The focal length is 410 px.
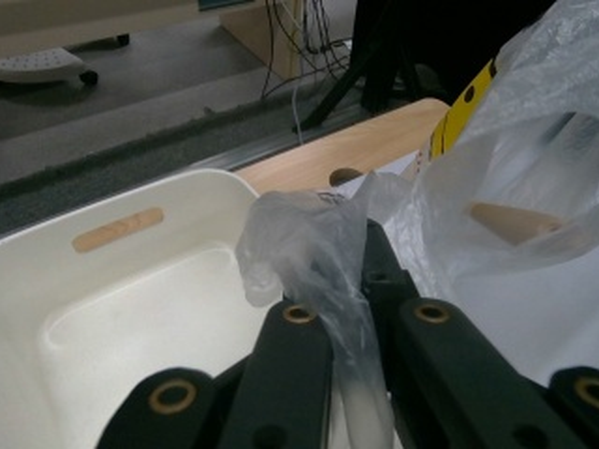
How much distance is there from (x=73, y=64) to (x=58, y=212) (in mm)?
661

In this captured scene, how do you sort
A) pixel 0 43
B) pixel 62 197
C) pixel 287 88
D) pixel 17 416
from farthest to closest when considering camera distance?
pixel 287 88 > pixel 62 197 > pixel 0 43 > pixel 17 416

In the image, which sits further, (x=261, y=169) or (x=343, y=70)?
(x=343, y=70)

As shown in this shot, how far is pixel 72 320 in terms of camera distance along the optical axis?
0.334m

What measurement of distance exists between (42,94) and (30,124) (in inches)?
7.08

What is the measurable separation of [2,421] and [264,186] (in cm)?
32.9

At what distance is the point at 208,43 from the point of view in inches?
73.68

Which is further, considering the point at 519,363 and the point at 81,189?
the point at 81,189

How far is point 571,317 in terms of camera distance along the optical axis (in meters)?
0.384

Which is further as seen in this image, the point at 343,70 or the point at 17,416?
the point at 343,70

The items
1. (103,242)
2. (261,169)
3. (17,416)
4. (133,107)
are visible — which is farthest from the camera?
(133,107)

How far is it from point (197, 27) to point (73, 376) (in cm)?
200.2

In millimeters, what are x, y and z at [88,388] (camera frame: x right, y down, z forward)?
(-158, 123, 303)

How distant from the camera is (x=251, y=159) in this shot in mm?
1391

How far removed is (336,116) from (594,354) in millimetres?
1348

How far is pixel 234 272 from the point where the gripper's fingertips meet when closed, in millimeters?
276

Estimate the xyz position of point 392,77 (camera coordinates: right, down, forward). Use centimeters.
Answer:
(35.0, -55.5, 153.1)

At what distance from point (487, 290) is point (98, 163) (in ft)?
4.216

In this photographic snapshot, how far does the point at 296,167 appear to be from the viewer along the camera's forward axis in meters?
0.513

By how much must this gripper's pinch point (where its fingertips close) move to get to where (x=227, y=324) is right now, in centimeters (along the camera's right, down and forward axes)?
(-7.1, 7.7, 23.1)

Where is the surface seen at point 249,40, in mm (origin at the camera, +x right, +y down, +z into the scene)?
(-223, -831, 1826)

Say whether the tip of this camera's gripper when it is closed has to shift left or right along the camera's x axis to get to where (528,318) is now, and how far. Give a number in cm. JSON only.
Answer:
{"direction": "right", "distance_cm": 20.5}

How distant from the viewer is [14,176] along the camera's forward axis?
49.67 inches

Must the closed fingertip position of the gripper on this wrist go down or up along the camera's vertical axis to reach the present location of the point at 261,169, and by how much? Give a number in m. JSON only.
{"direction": "up", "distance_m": 0.076}

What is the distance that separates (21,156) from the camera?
1.317 meters

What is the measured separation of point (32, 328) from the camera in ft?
1.032

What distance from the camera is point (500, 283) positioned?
0.401 m
